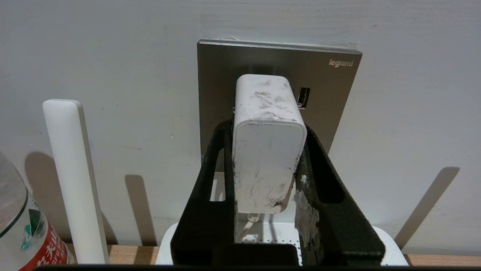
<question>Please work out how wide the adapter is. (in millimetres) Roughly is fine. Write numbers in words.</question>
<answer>Thirty millimetres.</answer>
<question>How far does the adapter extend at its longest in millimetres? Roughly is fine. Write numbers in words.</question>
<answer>Seventy-one millimetres.</answer>
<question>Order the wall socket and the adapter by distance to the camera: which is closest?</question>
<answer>The adapter.</answer>
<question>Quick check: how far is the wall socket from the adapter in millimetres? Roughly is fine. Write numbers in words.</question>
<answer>Fifty-nine millimetres.</answer>
